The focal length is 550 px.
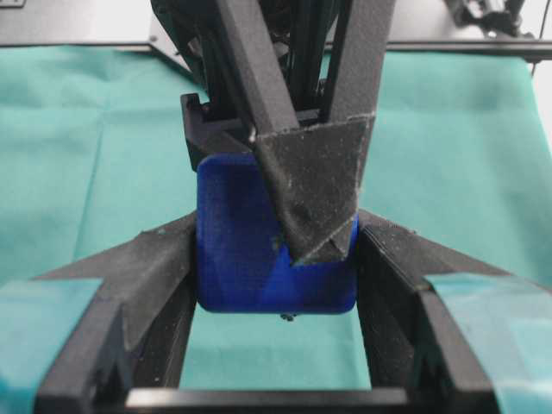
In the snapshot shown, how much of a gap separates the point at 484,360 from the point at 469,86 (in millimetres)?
583

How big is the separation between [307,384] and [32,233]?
0.277 metres

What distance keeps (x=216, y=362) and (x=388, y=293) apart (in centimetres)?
33.0

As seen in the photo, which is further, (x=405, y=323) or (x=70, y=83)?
(x=70, y=83)

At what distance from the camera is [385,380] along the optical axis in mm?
127

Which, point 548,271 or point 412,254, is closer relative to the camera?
point 412,254

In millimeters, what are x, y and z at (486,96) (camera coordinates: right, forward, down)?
(242, 604, -119)

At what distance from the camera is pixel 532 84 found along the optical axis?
2.015 ft

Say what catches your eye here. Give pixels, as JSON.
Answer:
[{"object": "blue block", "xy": [259, 251]}]

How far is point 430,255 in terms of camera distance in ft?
0.387

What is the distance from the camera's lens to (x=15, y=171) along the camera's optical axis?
535mm

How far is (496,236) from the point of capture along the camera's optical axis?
1.635 ft

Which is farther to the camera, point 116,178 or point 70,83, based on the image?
point 70,83

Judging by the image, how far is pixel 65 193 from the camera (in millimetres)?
520

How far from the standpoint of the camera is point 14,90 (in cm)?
59.4

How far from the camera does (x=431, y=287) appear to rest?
3.96 inches

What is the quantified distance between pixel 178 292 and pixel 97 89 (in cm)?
50.9

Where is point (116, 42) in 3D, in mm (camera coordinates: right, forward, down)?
(-173, 633, -186)
